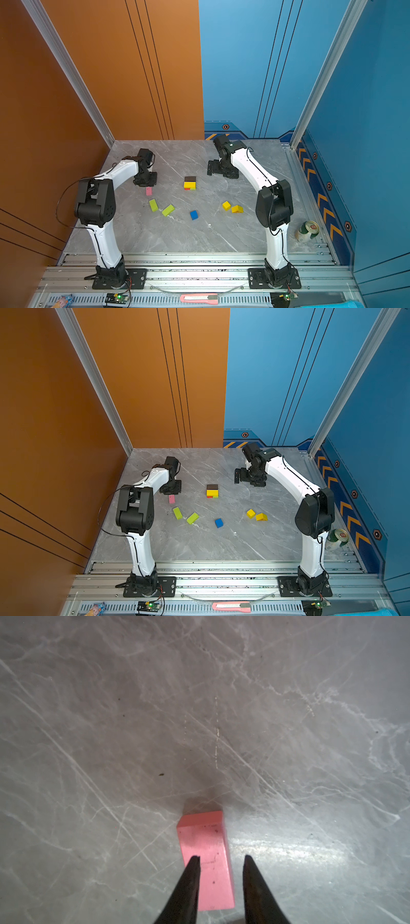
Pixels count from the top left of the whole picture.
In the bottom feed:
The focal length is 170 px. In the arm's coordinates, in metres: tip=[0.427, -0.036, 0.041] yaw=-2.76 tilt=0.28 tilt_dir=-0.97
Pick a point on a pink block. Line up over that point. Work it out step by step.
Pink block: at (205, 850)
Going straight down, the gripper lands at: (221, 849)
Offset right in the picture ~ -0.010 m
Offset up in the picture ~ 0.000 m
Picture right, in the arm's axes = (cos(yaw), sin(yaw)) = (cos(-2.76), sin(-2.76)) = (-0.928, -0.372)
Picture up, in the arm's axes = (-sin(yaw), cos(yaw)) = (0.372, -0.928)
Move = offset right * picture right + offset up * picture up = -0.010 * (-0.928, -0.372) + 0.000 * (0.372, -0.928) = (0.009, 0.004) m
New position = tip + move = (0.427, -0.036) + (0.009, 0.004) = (0.436, -0.032) m
Length of the move = sqrt(0.009**2 + 0.004**2) = 0.010 m
Lined up already (within 0.02 m)? 0.010 < 0.02, so yes
